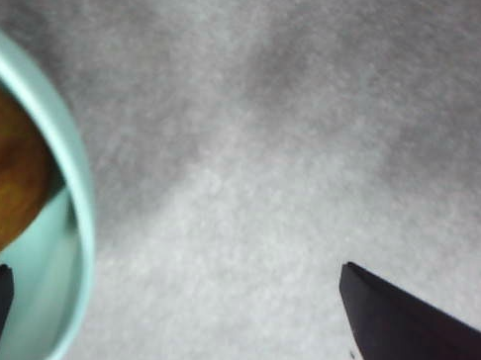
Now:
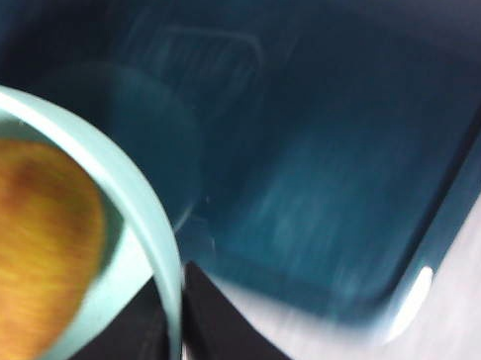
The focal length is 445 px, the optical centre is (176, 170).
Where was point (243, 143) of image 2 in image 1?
out of view
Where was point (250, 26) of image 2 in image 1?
out of view
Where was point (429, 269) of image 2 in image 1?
out of view
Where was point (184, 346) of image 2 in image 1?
on the gripper
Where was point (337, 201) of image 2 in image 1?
out of view
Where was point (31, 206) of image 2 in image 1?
moved
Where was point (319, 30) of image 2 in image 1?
out of view
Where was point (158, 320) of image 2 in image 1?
on the gripper
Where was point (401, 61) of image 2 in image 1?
out of view
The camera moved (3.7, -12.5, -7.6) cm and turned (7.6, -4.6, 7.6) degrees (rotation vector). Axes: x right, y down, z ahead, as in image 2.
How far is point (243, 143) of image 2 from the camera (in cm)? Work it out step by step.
Match in image 1: out of view, so can't triangulate
Estimated depth ≈ 18.3 cm
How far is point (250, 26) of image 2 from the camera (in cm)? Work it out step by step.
Match in image 1: out of view, so can't triangulate
Estimated depth ≈ 17.2 cm
